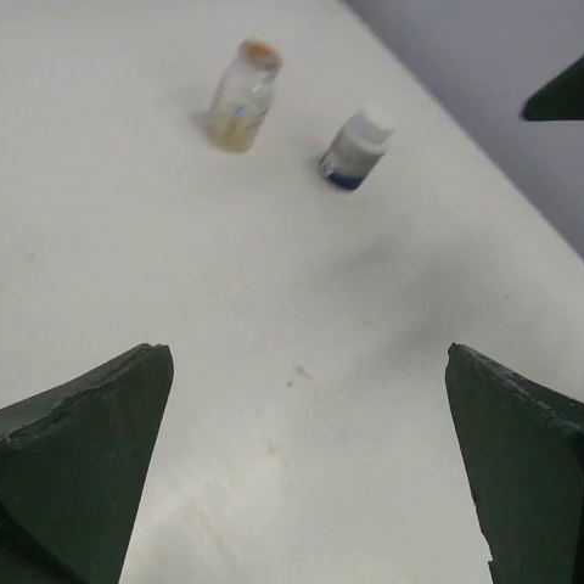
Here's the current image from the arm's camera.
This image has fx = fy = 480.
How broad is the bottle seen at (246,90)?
4.8 centimetres

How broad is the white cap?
3.7 centimetres

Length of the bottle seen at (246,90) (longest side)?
10.1 centimetres

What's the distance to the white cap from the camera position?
45.0 centimetres

